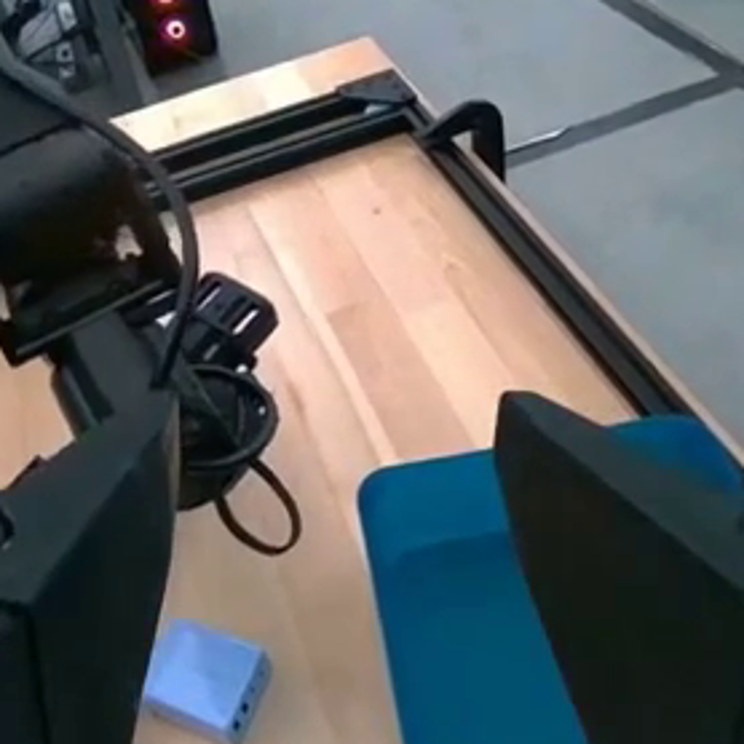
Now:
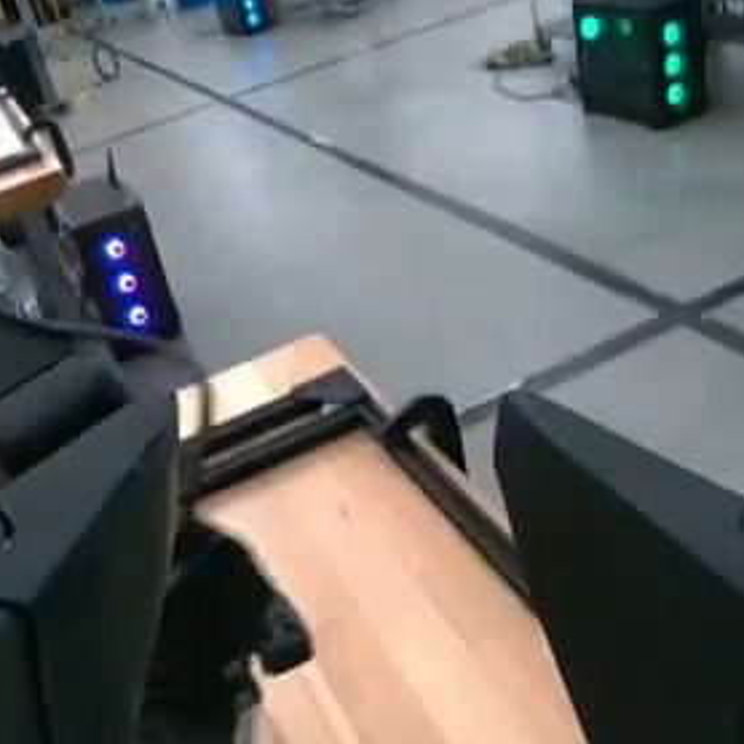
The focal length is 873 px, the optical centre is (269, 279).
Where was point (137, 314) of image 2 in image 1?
[174, 27]
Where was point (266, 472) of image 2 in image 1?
[302, 167]
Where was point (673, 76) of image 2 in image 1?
out of view
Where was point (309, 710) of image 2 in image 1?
[327, 377]
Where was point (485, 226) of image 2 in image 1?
out of view
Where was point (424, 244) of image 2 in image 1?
out of view
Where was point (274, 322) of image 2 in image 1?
[314, 48]
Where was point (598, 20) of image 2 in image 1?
out of view
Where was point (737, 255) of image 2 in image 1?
out of view
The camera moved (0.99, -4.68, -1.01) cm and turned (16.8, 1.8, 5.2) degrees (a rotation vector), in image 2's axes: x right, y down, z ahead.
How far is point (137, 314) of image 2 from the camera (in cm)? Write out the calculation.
Match in image 1: (174, 27)
Lens distortion: small
Without the rotation = (174, 27) rotated by (-16.8, -1.8, -5.2) degrees = (140, 299)
Shift in y = 299 − 314 = -15 px
Pixels from centre = 299 − 279 = 20 px
Depth = (focal length × move down − pixels from centre × move ahead) ÷ shift = (873 × (-4.68) − 20 × (-1.01)) ÷ (-15) = (-4085.64 − (-20.2)) ÷ (-15) = -4065.44 ÷ (-15) = 271.0 cm
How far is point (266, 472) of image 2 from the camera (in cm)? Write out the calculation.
Match in image 1: (302, 167)
Lens distortion: small
Without the rotation = (302, 167) rotated by (-16.8, -1.8, -5.2) degrees = (276, 423)
Shift in y = 423 − 472 = -49 px
Pixels from centre = 423 − 279 = 144 px
Depth = (focal length × move down − pixels from centre × move ahead) ÷ shift = (873 × (-4.68) − 144 × (-1.01)) ÷ (-49) = (-4085.64 − (-145.44)) ÷ (-49) = -3940.2 ÷ (-49) = 80.4 cm
